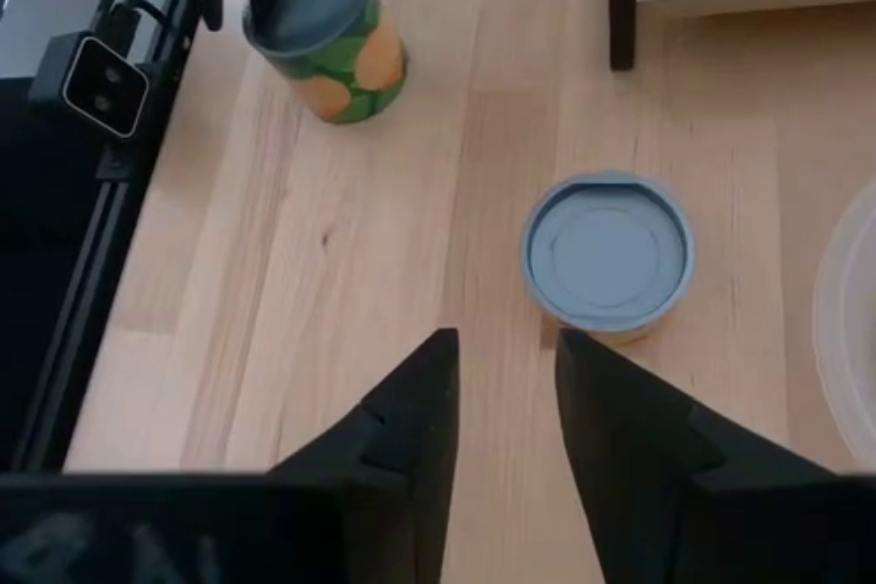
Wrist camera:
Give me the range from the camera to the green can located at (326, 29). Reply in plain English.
Roughly 0.257 m.
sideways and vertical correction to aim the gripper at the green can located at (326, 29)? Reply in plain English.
About 0.071 m left and 0.065 m up.
